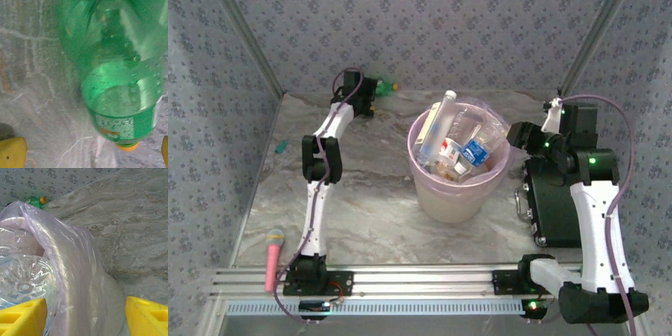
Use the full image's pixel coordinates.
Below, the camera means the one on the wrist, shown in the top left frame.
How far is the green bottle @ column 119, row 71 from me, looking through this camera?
Approx. 7.9 cm.
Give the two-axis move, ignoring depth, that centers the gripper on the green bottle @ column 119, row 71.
Right 1.4 cm / up 4.5 cm.
